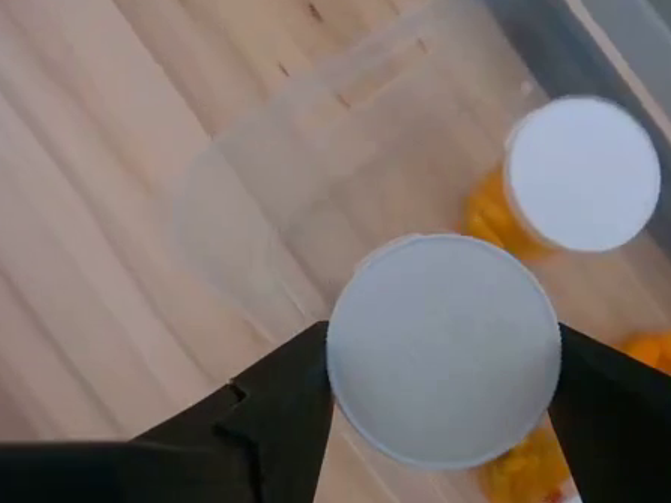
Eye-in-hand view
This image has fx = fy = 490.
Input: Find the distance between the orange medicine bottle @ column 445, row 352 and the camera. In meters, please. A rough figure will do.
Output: 0.09 m
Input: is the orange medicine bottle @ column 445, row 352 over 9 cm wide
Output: no
